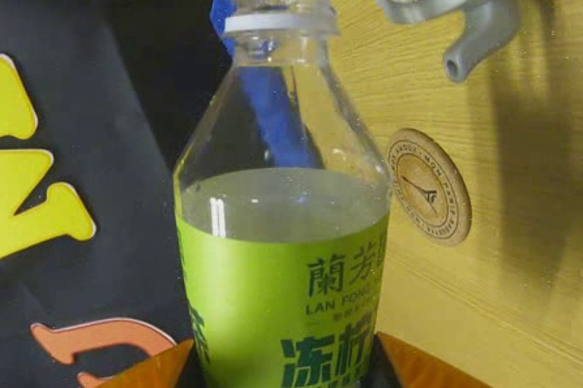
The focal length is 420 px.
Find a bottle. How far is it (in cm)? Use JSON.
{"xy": [282, 175], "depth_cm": 9.3}
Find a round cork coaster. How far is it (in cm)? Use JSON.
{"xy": [427, 179], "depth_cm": 29.4}
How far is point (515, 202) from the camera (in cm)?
21.8
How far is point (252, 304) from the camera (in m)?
0.095
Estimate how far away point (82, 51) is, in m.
0.508
